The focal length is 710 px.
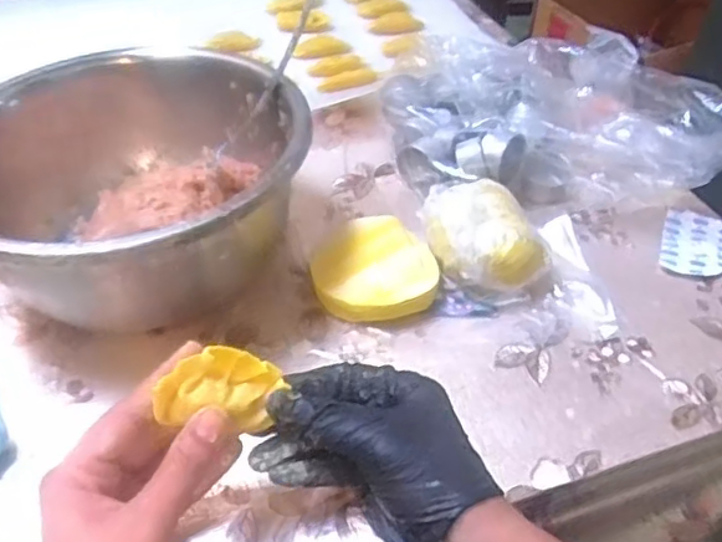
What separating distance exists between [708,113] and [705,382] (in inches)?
8.73

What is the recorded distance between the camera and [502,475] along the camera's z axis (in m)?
0.405

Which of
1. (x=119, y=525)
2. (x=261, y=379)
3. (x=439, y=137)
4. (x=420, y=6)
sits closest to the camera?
(x=119, y=525)

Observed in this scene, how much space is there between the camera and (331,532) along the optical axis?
384 mm

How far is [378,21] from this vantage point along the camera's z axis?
2.723ft

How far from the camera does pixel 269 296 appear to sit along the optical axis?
0.523 metres

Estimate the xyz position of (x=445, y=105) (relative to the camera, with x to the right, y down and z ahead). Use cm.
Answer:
(7.5, -14.7, 62.8)

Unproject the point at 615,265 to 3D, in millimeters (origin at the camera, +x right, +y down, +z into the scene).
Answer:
(193, -4, 533)

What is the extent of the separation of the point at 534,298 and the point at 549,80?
8.97 inches

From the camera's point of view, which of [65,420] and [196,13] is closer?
[65,420]

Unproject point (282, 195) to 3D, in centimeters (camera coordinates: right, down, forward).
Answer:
(-5.4, -5.2, 49.4)

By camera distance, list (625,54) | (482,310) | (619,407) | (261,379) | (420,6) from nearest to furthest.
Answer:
(261,379)
(619,407)
(482,310)
(625,54)
(420,6)

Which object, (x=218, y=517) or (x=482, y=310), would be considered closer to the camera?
(x=218, y=517)

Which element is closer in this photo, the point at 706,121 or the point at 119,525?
the point at 119,525

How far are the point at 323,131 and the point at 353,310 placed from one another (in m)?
0.256

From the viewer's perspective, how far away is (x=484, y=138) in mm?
552

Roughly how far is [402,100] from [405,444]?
0.353 meters

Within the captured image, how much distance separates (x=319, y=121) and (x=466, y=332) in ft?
0.987

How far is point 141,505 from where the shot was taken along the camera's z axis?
12.51 inches

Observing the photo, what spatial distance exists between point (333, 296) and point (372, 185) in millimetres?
153

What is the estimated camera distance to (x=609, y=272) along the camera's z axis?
0.526m

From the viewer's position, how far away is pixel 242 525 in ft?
1.269

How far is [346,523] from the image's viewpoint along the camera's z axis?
387mm
